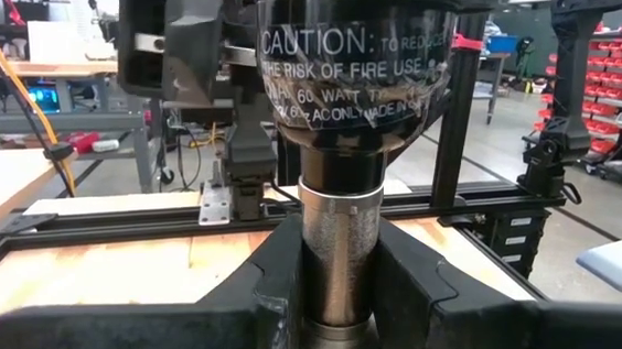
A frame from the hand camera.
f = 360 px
Q1. For this image, determine the depth of the spot at pixel column 492, row 338.
Options: 1.9 inches | 1.0 inches
A1. 1.9 inches

Q2. am i right that the spot at pixel column 484, row 265 is further from camera than the spot at pixel column 364, row 99
Options: Yes | No
A2. Yes

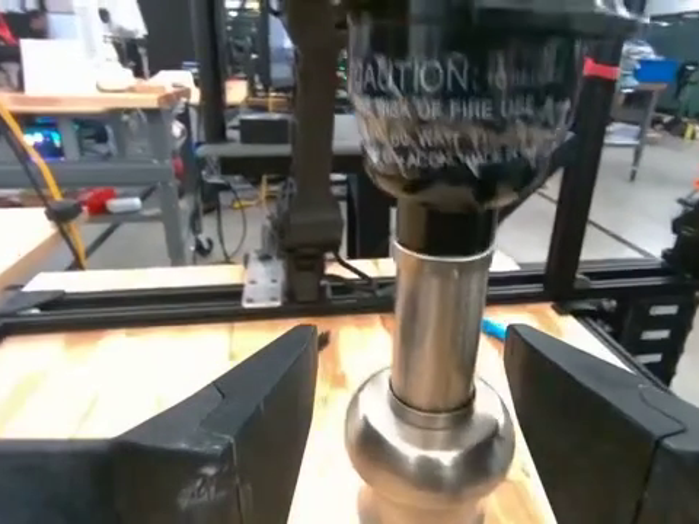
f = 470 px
Q3. For this image, determine the depth of the spot at pixel column 605, row 77.
Options: 28.8 inches | 20.5 inches | 40.5 inches
A3. 20.5 inches

Q4. am i right that the spot at pixel column 120, row 489 is further from camera than the spot at pixel column 321, row 268
Options: Yes | No
A4. No

